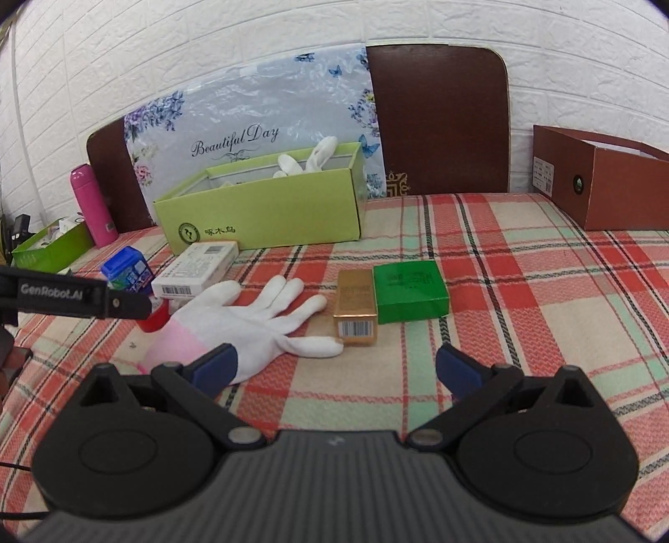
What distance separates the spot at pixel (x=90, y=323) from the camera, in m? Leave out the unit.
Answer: 0.309
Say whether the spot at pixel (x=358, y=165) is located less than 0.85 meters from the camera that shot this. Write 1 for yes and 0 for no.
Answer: 1
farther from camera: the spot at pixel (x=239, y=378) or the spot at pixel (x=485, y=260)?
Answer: spot at pixel (x=485, y=260)
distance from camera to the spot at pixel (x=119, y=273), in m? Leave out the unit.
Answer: 0.302
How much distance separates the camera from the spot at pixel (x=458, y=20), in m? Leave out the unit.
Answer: 0.334
